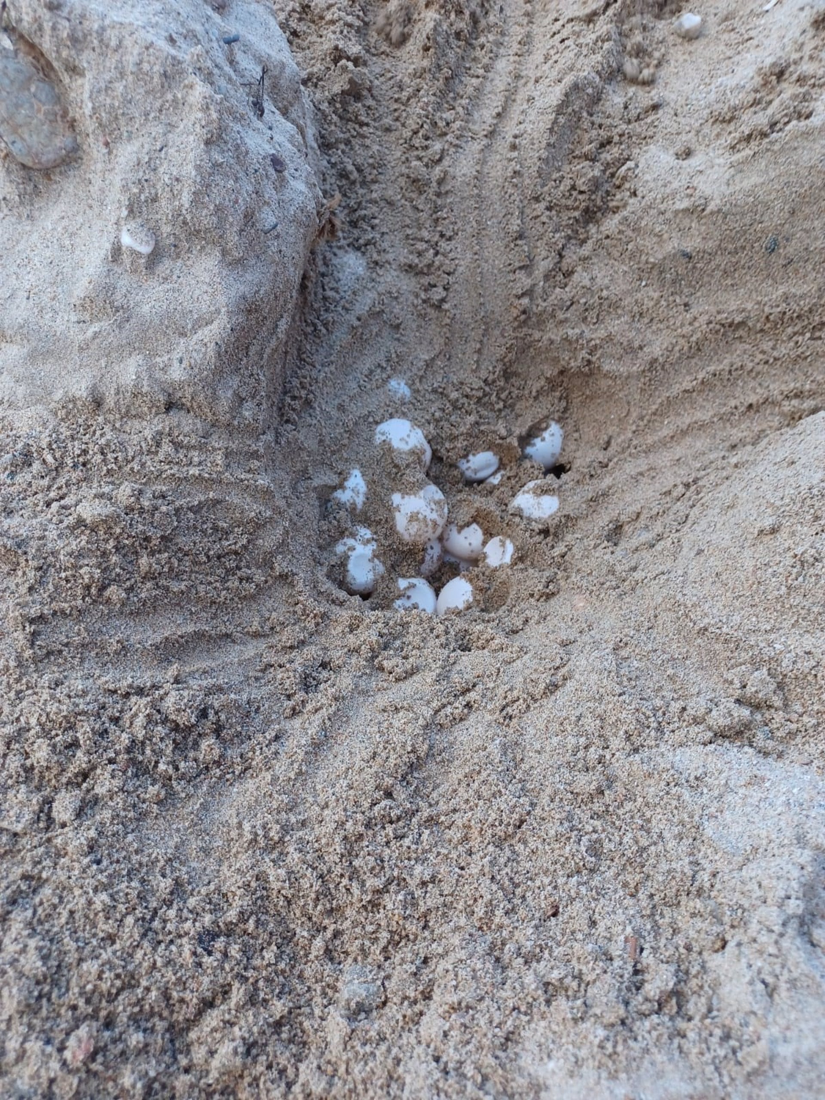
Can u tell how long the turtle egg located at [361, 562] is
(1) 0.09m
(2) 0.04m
2
